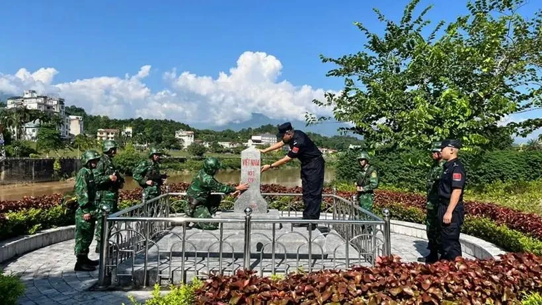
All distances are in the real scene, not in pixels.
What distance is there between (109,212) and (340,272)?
3086 mm

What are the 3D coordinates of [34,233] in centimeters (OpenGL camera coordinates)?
(-453, -155, -746)

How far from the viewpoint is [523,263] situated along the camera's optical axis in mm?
3789

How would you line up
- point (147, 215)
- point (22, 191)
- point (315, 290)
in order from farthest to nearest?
point (22, 191)
point (147, 215)
point (315, 290)

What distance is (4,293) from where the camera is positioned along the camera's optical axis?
10.2ft

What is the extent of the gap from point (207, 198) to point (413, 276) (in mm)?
4033

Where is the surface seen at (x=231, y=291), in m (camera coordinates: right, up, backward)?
(-0.31, -1.10, -3.07)

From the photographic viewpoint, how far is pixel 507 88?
12.9 meters

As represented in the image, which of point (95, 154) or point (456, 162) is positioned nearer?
point (456, 162)

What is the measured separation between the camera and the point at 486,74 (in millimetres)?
12898

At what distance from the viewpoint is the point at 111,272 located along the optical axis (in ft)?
16.5

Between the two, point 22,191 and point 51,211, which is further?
point 22,191

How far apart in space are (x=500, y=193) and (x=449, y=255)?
498 inches

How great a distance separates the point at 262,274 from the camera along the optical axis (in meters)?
4.98

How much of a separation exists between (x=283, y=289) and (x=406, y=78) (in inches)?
527

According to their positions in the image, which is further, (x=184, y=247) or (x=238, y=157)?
(x=238, y=157)

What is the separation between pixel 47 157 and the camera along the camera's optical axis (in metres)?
51.0

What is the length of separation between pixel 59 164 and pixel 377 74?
3902cm

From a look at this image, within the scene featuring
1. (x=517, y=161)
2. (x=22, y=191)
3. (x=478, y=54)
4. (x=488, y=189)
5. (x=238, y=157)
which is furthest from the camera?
(x=238, y=157)

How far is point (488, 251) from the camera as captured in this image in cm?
680

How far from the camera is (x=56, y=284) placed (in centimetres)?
521

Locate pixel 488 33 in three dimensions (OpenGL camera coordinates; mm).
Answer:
(6741, 3683, -12109)

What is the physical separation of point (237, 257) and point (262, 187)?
7.15 meters
